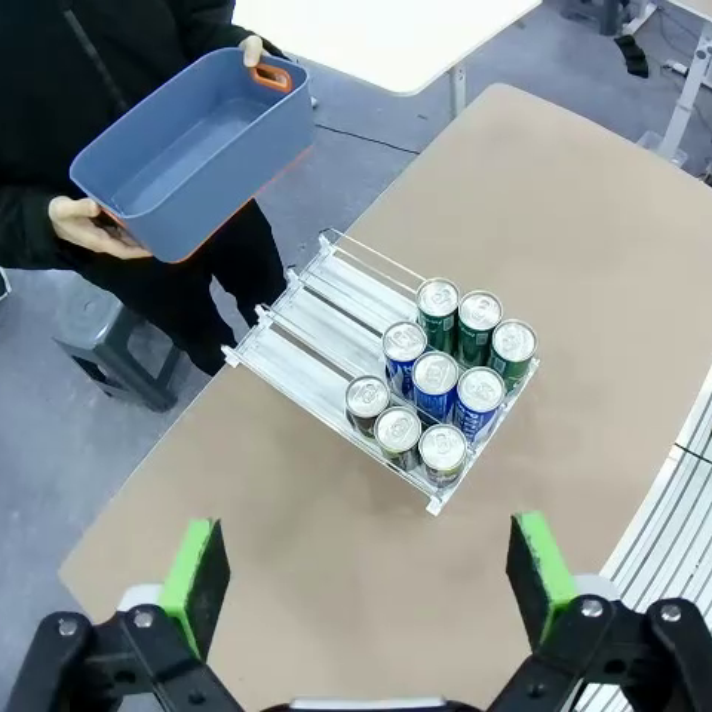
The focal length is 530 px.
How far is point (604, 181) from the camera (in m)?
0.832
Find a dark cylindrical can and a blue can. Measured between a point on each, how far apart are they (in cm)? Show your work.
Dark cylindrical can: pixel (436, 297), depth ~ 61.8 cm
Blue can: pixel (436, 370), depth ~ 58.3 cm
Difference across the image ~ 8.4 cm
Depth difference = 61.8 - 58.3 = 3.5 cm
Distance = sqrt(difference across the image**2 + depth difference**2) = sqrt(8.4**2 + 3.5**2) = 9.1 cm
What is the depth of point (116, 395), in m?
1.778
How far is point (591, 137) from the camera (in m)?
0.878
